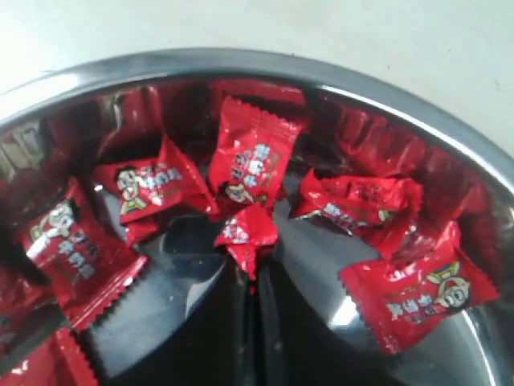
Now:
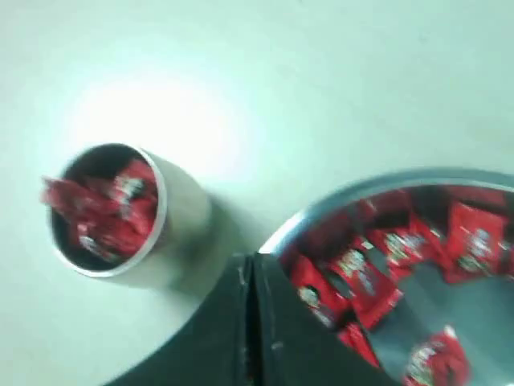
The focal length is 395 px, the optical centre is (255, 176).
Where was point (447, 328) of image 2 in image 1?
hidden
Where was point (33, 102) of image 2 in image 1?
out of view
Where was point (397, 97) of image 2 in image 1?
out of view
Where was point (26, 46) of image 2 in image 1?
out of view
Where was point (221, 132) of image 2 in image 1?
out of view
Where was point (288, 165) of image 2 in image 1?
out of view
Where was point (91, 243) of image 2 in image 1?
out of view
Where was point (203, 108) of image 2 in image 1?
out of view
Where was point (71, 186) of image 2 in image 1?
out of view
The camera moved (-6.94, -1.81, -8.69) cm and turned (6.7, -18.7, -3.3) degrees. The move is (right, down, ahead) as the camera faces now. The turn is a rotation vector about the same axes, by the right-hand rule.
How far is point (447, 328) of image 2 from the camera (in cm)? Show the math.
Same point in image 1: hidden, so can't triangulate
Estimated depth ≈ 20.8 cm
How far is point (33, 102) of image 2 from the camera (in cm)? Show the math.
Same point in image 1: out of view, so can't triangulate
Estimated depth ≈ 34.0 cm
